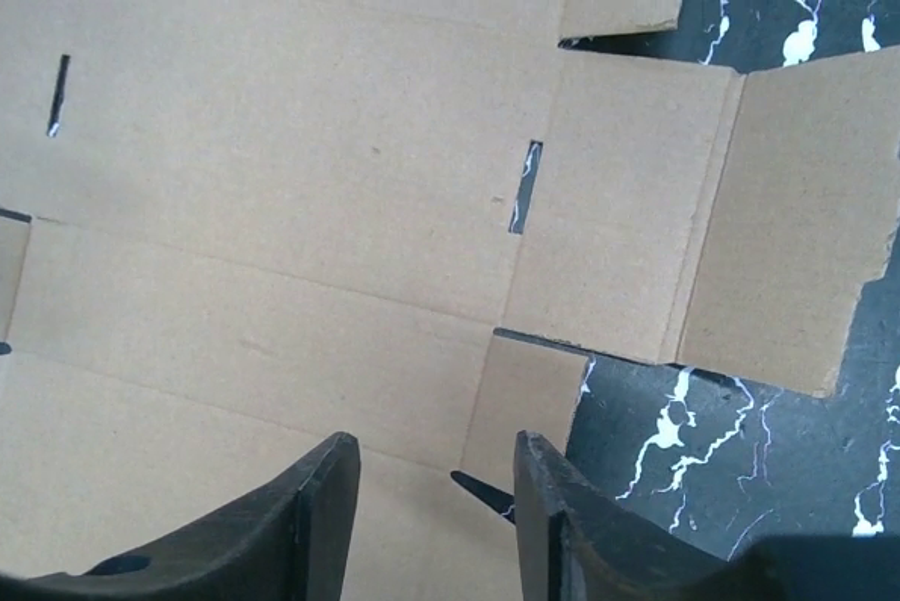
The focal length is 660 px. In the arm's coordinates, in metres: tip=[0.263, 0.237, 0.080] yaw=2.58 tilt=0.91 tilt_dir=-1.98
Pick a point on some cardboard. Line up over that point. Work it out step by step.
Cardboard: at (262, 276)
Going straight down, the gripper lands at: (478, 429)
Offset right in the image ≈ -0.074 m
Offset up in the image ≈ 0.052 m
Image right, in the arm's axes = (cos(yaw), sin(yaw)) = (cos(2.58), sin(2.58)) = (-0.846, 0.533)
Image up, in the arm's axes = (-sin(yaw), cos(yaw)) = (-0.533, -0.846)
Move = offset right * image right + offset up * image up = -0.074 * (-0.846, 0.533) + 0.052 * (-0.533, -0.846) = (0.035, -0.083) m
Target = tip + move = (0.263, 0.237) + (0.035, -0.083) = (0.298, 0.154) m
Distance to move = sqrt(0.035^2 + (-0.083)^2) = 0.090 m
Lined up to begin with (within 0.02 m)? 0.090 >= 0.02, so no
